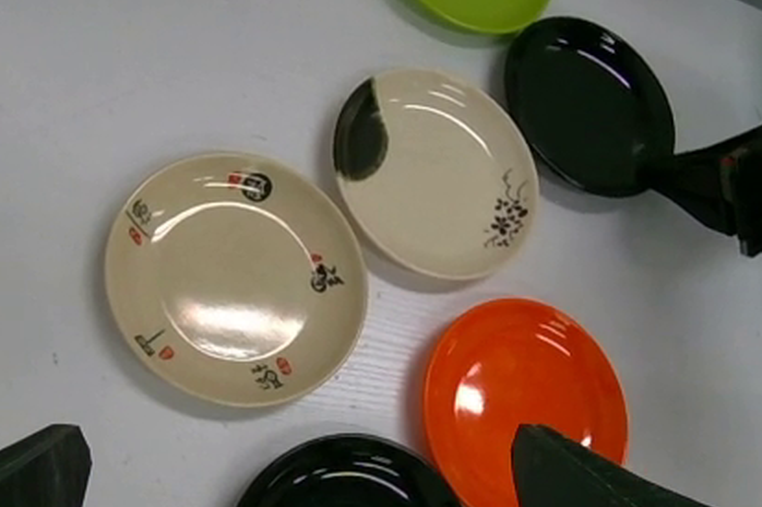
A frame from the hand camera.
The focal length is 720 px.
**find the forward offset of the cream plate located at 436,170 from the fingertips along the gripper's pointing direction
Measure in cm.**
32.4 centimetres

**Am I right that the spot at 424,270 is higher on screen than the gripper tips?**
yes

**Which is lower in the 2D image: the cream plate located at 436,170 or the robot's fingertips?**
the robot's fingertips

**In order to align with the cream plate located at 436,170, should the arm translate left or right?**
right

